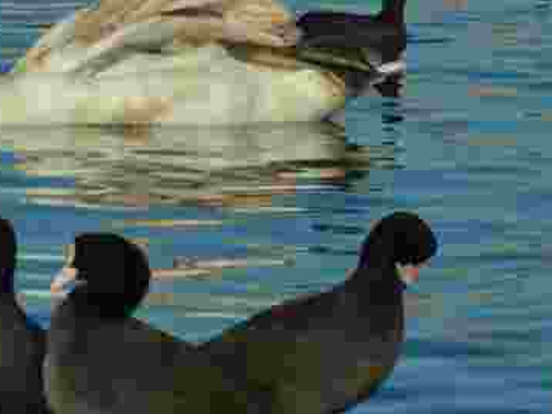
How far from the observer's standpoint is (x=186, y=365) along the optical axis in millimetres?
12922

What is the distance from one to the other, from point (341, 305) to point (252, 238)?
4987mm

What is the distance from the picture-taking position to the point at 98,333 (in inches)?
507

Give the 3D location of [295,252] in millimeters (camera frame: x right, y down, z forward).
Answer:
(107, 254, 18336)

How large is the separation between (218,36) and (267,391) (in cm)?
974

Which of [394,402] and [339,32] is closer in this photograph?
[394,402]

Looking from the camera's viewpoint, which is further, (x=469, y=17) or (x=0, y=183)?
(x=469, y=17)

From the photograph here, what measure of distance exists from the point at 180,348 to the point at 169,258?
5.02 m

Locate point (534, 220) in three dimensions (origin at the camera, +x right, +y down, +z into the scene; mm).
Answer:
(1526, 76, 19390)

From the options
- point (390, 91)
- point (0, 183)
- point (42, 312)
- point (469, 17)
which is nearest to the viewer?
point (42, 312)

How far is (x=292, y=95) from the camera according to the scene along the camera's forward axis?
23.4 meters

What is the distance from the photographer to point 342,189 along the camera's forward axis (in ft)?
67.9

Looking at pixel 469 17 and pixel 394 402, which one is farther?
pixel 469 17

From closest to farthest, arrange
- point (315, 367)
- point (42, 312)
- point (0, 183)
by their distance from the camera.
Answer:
point (315, 367) → point (42, 312) → point (0, 183)

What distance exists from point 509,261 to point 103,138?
209 inches

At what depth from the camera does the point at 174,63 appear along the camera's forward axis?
22981 millimetres

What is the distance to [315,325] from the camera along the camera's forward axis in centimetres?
1370

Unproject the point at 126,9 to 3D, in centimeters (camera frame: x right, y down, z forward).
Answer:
(-106, -140, 2315)

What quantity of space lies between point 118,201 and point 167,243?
61.0 inches

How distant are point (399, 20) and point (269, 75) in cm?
393

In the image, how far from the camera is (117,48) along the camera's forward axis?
2291 centimetres

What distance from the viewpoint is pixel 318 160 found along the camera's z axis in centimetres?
2211

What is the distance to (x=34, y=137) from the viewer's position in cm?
2268
